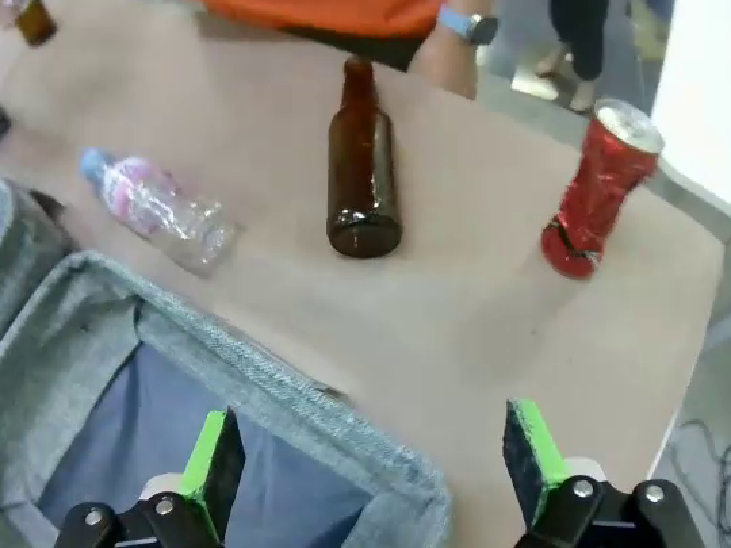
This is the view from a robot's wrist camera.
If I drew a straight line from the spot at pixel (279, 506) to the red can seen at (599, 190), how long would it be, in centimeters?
~28.0 cm
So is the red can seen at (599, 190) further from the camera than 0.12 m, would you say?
yep
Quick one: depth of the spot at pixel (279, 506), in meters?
~0.280 m
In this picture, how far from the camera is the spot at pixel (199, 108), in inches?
~17.8 in
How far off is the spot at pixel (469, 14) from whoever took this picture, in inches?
~17.0 in
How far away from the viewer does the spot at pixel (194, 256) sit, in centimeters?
~36.4 cm
